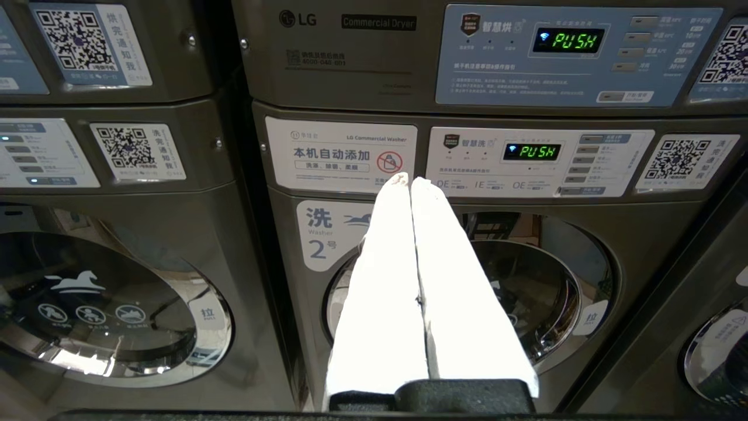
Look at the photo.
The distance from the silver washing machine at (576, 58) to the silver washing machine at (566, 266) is 360 millimetres.
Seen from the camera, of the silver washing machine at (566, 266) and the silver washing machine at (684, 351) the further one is the silver washing machine at (684, 351).
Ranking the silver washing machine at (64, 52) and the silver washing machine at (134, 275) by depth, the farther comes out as the silver washing machine at (134, 275).
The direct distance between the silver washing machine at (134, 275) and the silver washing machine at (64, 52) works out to 390 millimetres.
